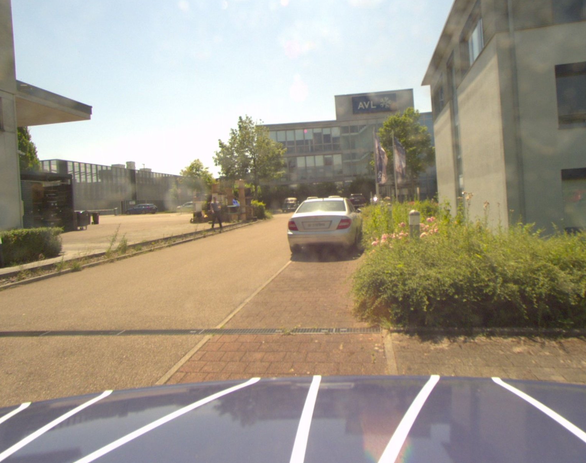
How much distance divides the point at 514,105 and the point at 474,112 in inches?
130

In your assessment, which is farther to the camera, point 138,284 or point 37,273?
point 37,273

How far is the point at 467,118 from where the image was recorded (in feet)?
46.5

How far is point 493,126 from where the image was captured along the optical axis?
10968 millimetres

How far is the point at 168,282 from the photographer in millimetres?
7650

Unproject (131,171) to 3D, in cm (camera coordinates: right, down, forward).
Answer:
(-3200, -1219, 7162)

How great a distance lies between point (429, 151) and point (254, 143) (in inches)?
728

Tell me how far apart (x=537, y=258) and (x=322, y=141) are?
42.7 m

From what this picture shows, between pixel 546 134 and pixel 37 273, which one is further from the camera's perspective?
pixel 546 134

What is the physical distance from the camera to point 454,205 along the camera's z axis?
18.3 meters

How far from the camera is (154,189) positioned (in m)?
78.8

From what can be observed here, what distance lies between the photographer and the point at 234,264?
914 cm

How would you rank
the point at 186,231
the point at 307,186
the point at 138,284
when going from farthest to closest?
1. the point at 307,186
2. the point at 186,231
3. the point at 138,284

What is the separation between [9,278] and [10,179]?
3.85 m

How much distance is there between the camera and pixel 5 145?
33.7 ft

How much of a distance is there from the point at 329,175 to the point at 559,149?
118 feet

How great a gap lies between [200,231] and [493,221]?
43.5ft

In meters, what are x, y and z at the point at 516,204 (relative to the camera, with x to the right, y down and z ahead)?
(6.98, -0.82, 10.31)

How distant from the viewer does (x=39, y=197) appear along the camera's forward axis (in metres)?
22.2

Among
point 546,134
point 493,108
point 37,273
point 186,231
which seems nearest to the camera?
point 37,273

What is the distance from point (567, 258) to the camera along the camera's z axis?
453 cm

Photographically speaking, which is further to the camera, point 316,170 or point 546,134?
point 316,170

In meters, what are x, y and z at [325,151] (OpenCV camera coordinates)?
(4.47, -10.61, 45.18)
